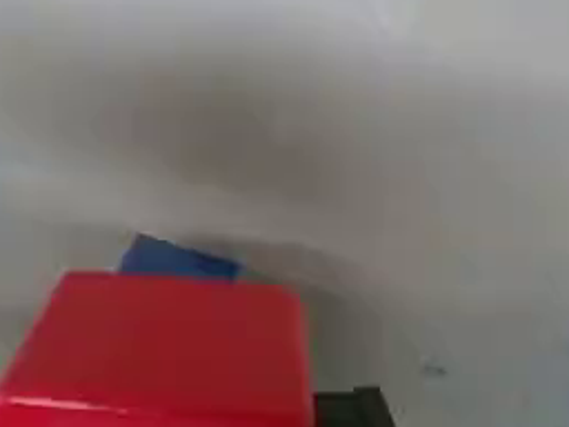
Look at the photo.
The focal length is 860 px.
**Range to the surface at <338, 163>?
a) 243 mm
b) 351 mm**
a)

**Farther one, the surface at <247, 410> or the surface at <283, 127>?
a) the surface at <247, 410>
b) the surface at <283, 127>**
b)

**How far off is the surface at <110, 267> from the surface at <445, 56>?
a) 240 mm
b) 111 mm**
b)

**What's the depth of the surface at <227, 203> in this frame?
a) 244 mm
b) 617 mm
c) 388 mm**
a)

